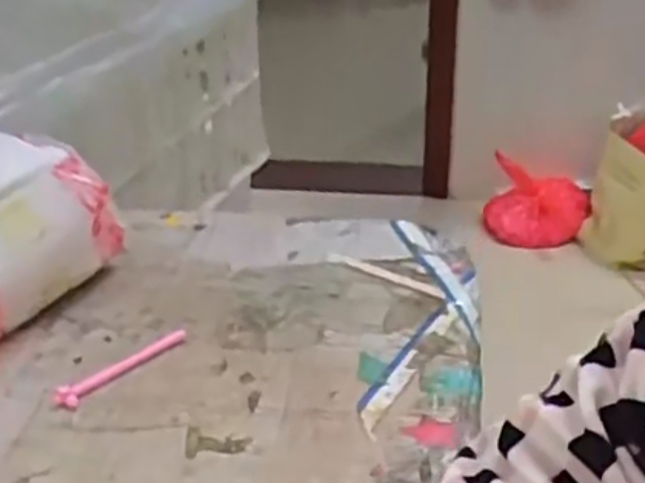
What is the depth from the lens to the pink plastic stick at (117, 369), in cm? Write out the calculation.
Edges: (55, 402), (185, 339)
Actual span across the line of sight ≈ 8.4 cm
Span in pixels = √((185 − 55)² + (402 − 339)²) = 144 px
Focal length ≈ 880 px
Depth = focal length × actual span / span in pixels = 880 × 8.4 / 144 = 51.3 cm
